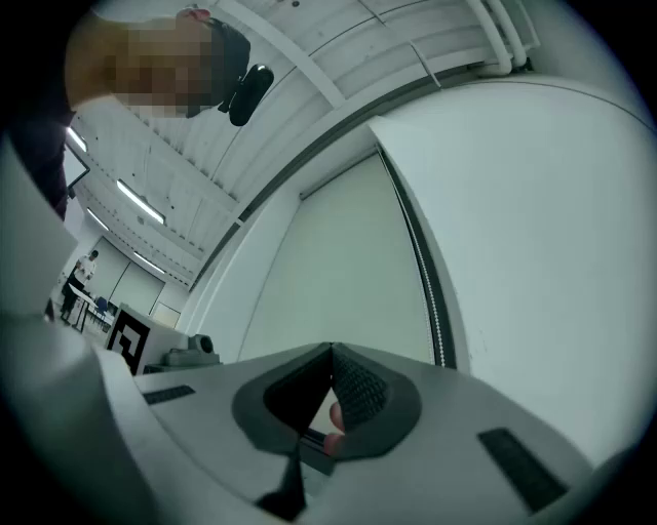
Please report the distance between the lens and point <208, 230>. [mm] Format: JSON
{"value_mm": 2201}
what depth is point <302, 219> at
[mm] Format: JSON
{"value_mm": 1012}
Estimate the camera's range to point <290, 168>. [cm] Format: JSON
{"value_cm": 130.5}
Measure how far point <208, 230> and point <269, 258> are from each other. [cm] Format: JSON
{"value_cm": 221.4}
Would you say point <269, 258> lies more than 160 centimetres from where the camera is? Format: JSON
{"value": false}
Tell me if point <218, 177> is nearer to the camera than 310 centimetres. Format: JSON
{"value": true}
